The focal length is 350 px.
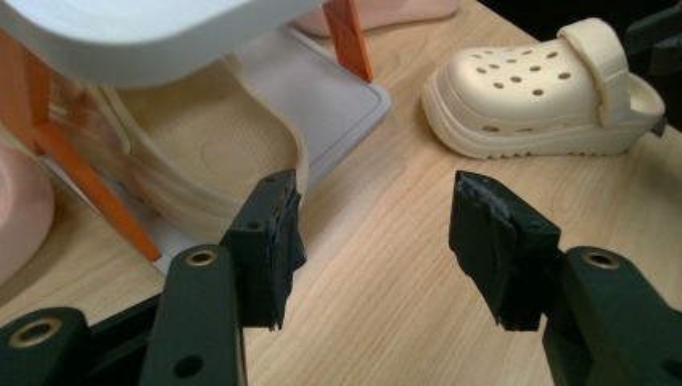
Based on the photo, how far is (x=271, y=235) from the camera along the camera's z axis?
0.254ft

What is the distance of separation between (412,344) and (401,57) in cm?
29.6

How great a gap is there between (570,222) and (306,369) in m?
0.260

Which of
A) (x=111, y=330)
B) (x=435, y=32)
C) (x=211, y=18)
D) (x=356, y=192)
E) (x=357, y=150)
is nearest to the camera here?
(x=111, y=330)

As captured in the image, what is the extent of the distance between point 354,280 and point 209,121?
0.142 metres

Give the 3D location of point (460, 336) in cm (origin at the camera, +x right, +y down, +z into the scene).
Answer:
(8.0, 9.6, 23.3)

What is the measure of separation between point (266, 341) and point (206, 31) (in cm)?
17.5

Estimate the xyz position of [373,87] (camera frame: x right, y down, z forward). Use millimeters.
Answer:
(31, -99, 328)

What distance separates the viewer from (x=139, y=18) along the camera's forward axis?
0.079 meters

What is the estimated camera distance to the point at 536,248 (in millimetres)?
73

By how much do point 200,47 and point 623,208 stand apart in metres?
0.398

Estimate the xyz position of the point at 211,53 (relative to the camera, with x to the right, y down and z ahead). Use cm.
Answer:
(-3.4, -3.6, 9.0)

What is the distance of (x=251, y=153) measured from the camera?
0.222 meters

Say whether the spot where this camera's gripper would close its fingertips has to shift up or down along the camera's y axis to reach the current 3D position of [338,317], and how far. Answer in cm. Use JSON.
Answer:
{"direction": "down", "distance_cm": 7.2}

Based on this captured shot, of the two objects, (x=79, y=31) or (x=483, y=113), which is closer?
(x=79, y=31)

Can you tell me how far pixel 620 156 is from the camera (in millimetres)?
377

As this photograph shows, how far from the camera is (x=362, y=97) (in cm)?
31.9

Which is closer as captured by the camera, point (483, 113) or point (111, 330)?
point (111, 330)

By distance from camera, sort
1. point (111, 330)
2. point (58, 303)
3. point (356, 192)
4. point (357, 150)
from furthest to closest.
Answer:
point (357, 150) → point (356, 192) → point (58, 303) → point (111, 330)

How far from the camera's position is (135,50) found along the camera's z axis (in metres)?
0.075

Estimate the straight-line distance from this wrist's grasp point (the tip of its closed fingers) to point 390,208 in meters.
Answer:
0.163

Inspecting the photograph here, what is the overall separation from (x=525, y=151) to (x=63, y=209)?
1.224ft

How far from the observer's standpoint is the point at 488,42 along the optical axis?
0.442 metres

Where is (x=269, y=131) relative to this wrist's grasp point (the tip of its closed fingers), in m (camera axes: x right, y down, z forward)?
(-0.055, -0.047, 0.108)

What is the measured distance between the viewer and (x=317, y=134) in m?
0.285

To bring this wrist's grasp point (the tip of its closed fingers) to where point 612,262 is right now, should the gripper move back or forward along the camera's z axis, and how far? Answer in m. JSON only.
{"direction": "back", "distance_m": 0.046}

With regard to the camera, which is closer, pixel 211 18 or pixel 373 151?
pixel 211 18
